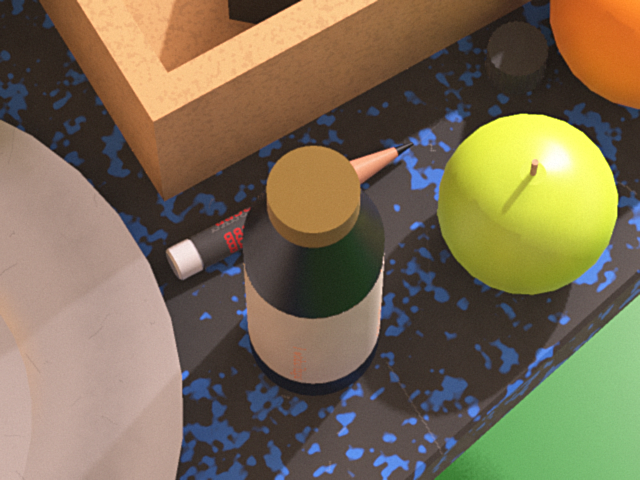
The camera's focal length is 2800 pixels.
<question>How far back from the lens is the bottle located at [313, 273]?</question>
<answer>I'd estimate 91.3 cm.</answer>
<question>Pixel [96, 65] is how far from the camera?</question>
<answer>The depth is 102.6 cm.</answer>
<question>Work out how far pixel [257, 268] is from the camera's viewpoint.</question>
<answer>Estimated at 92.6 cm.</answer>
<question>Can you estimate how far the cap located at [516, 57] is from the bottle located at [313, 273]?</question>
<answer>Just about 17.2 cm.</answer>
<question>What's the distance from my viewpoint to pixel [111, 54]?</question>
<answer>Maybe 98.3 cm.</answer>
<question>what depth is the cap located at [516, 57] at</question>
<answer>It's 104.6 cm away.</answer>
